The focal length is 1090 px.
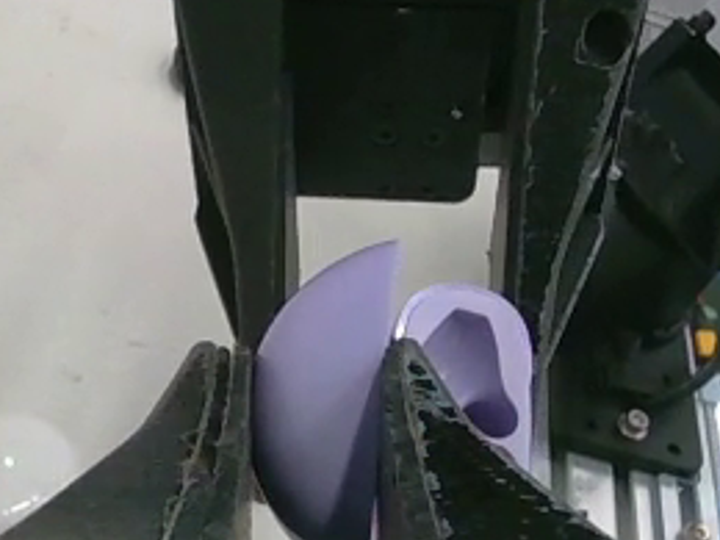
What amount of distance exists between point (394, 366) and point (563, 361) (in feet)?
1.273

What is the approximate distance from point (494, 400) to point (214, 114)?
2.61 inches

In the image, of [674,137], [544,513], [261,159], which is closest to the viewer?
[544,513]

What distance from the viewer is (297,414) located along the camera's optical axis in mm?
133

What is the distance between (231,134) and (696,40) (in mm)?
320

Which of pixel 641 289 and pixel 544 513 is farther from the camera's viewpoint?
pixel 641 289

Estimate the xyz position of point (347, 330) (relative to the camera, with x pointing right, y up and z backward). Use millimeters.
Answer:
(-2, -8, -137)

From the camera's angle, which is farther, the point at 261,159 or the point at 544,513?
the point at 261,159

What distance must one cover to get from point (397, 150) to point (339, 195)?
0.060ft

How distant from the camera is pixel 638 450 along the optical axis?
0.486m

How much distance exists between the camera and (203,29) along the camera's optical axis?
0.177m

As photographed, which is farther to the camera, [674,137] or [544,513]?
[674,137]

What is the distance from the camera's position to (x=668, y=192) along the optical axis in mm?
457

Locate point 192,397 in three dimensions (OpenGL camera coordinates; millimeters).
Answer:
(-18, -14, -118)

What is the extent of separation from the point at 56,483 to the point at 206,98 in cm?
24.0

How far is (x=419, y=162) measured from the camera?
0.745 ft

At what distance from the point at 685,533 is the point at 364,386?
1.232 feet

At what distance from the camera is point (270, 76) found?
178 millimetres

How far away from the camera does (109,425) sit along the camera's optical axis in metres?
0.419

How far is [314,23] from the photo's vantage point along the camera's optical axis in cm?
20.2

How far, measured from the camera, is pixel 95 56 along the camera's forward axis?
1.858 ft

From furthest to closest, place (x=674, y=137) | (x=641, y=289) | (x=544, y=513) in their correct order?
(x=641, y=289) > (x=674, y=137) > (x=544, y=513)

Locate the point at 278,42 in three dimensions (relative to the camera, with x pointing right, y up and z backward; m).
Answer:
(-0.014, 0.037, -0.178)
